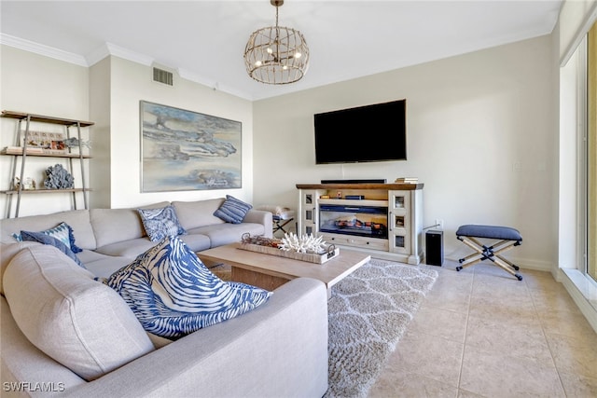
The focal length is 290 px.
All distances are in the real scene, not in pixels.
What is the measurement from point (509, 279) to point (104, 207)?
4664 millimetres

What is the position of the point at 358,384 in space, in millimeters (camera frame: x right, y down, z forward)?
(307, 947, 1477)

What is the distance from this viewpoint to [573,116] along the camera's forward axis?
2.79m

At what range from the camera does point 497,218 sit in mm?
3465

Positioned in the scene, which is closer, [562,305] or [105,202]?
[562,305]

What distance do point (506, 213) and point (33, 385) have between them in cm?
413

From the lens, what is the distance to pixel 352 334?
1.94 m

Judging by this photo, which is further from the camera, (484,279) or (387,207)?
(387,207)

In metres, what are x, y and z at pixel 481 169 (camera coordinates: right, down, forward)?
(2.23, -0.36, 3.52)

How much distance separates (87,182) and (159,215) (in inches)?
51.4

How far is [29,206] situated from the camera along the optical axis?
3305 mm

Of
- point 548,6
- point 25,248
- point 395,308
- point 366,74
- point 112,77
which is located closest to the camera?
point 25,248

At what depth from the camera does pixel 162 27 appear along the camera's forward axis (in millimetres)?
3092

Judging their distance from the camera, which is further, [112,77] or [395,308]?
[112,77]

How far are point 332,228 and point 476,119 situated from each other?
2.31m

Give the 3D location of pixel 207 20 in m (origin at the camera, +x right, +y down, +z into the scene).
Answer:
(-0.93, -1.84, 2.96)

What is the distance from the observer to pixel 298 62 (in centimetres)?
378

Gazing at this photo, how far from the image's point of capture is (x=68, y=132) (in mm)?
3598

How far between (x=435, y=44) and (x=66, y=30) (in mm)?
4139

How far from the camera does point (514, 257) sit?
11.2 ft

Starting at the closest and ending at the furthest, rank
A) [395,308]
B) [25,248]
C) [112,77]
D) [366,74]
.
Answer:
[25,248]
[395,308]
[112,77]
[366,74]

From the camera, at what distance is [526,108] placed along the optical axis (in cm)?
328

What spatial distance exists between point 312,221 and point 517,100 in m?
2.93
